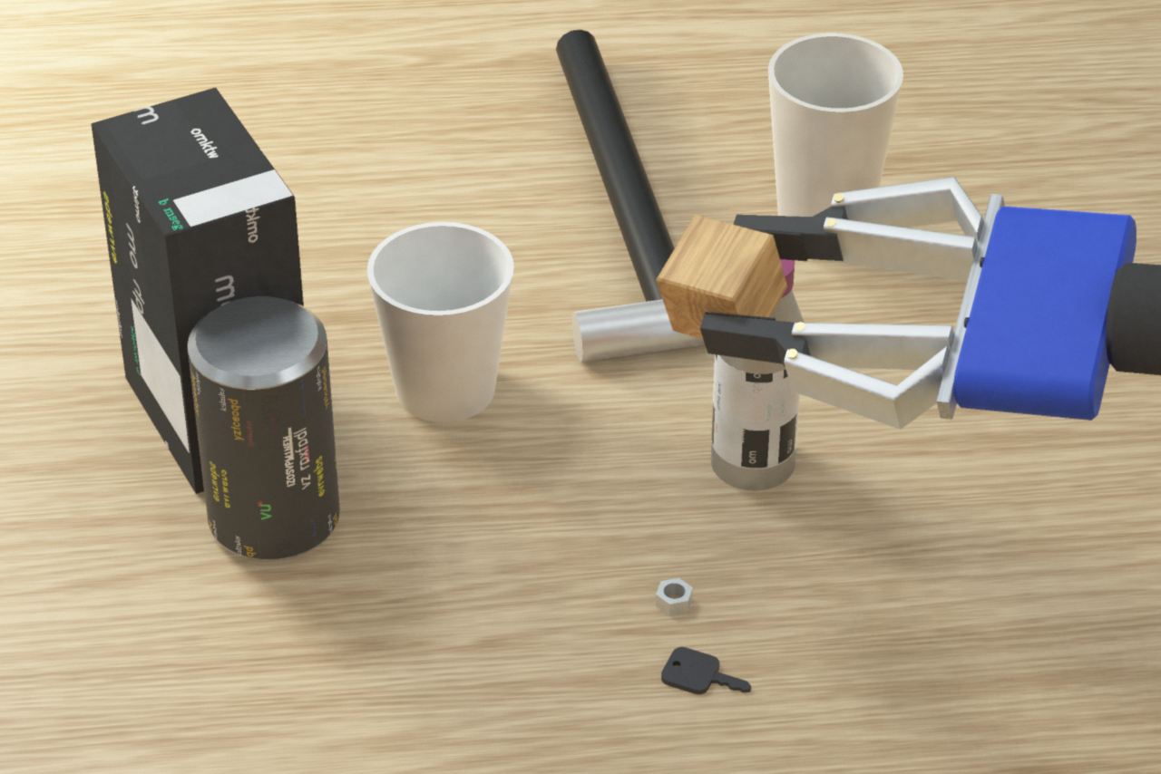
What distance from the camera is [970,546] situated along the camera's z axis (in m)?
1.46

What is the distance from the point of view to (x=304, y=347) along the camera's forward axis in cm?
138.9

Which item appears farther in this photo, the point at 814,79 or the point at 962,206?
the point at 814,79

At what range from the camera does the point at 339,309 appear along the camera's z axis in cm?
159.9

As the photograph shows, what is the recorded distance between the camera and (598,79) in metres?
1.72

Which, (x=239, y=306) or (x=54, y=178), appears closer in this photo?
(x=239, y=306)

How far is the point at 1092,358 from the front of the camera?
4.141ft

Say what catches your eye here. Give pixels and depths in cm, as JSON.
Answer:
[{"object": "can", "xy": [265, 427], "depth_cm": 139.1}, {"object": "key", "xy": [697, 672], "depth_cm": 139.5}]

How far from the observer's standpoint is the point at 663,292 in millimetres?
1341

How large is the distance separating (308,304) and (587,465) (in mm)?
198

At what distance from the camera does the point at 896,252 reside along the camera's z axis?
1.33m

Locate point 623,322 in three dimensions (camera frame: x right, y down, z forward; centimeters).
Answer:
(2.3, -3.4, 155.3)

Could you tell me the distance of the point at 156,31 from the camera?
5.893ft

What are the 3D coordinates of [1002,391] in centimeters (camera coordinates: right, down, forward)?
(18.2, 0.2, 126.8)

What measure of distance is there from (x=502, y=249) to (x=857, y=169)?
21.1 cm

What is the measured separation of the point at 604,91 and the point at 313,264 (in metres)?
0.21

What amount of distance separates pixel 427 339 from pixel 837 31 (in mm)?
437
